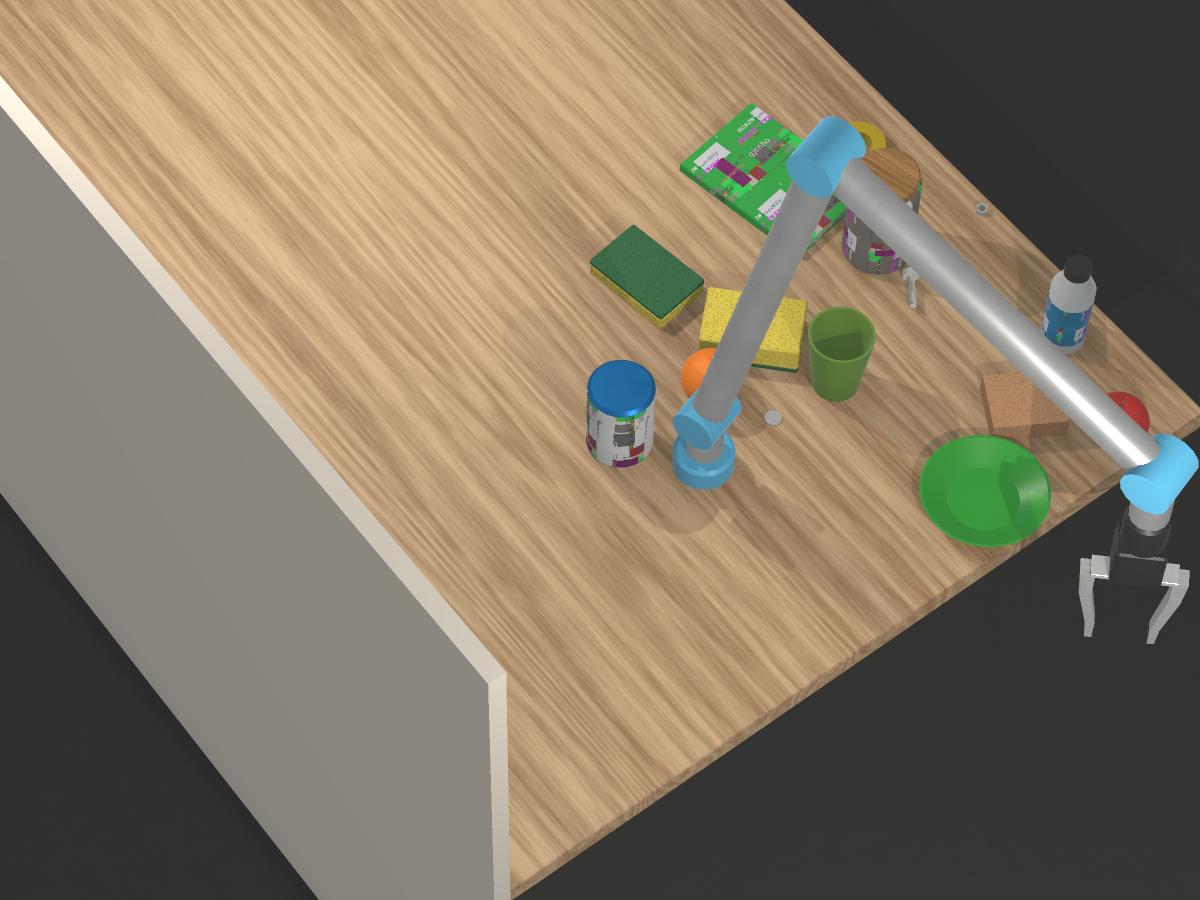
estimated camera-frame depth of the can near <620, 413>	12 feet
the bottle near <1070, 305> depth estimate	12 feet
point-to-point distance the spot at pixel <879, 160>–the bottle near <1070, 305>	1 foot
